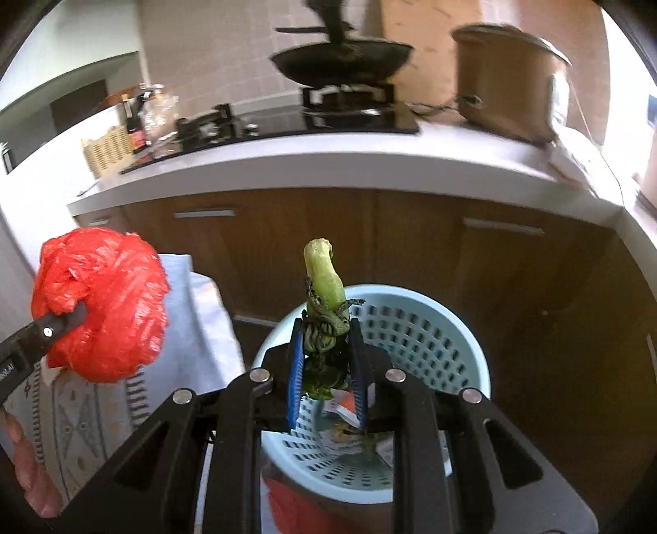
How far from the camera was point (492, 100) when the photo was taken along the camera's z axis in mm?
320

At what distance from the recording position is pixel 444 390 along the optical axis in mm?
306

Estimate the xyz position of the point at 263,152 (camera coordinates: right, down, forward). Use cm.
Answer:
(-8.7, -15.7, 31.4)

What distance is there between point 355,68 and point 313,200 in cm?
26.6

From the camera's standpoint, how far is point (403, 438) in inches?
2.03

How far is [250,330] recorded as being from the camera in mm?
622

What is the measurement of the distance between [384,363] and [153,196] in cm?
50.9

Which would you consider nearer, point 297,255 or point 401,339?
point 401,339

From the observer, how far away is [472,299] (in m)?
0.424

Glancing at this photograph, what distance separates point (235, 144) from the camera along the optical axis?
1.243 feet

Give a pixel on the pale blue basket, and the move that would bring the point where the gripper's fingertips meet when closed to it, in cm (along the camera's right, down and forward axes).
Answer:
[452,340], offset (15.9, 5.7, 15.8)

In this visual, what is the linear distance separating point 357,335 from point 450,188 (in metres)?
0.258

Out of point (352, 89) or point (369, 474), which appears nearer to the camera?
point (369, 474)

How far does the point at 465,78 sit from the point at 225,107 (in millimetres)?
596

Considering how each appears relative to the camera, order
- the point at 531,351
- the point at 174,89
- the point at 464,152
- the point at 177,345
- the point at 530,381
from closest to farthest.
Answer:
the point at 177,345 < the point at 464,152 < the point at 530,381 < the point at 531,351 < the point at 174,89

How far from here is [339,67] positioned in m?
0.345

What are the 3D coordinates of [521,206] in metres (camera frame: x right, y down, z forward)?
(0.270, -0.084, 0.268)

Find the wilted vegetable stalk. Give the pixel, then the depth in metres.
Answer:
[324,312], 0.111 metres

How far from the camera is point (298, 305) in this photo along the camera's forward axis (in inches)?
21.72
